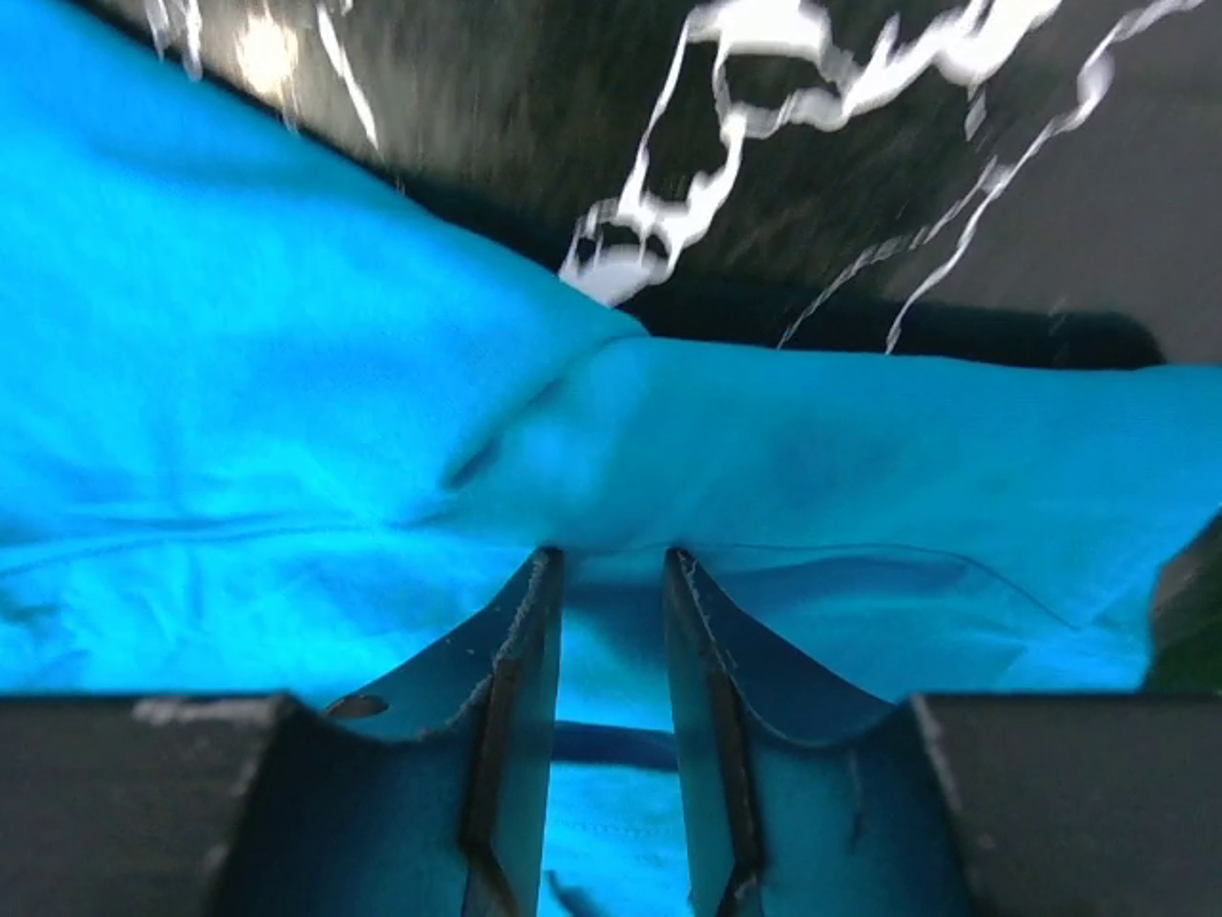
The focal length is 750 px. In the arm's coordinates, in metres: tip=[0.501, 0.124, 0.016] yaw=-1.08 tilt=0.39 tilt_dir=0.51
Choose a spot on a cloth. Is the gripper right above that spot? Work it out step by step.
Cloth: at (302, 415)
Going straight down, the gripper lands at: (609, 564)
Error right in the picture ≈ -0.053 m
Error up in the picture ≈ 0.035 m
Picture right, in the arm's axes = (cos(yaw), sin(yaw)) = (cos(-1.08), sin(-1.08)) = (0.471, -0.882)
Picture up, in the arm's axes = (-sin(yaw), cos(yaw)) = (0.882, 0.471)
Move = error right · picture right + error up · picture up = -0.053 · (0.471, -0.882) + 0.035 · (0.882, 0.471) = (0.006, 0.063) m
New position = tip + move = (0.501, 0.124) + (0.006, 0.063) = (0.507, 0.187) m
Length of the move = √(0.006² + 0.063²) = 0.063 m
Lined up (within 0.02 m)? 0.063 ≥ 0.02, so no
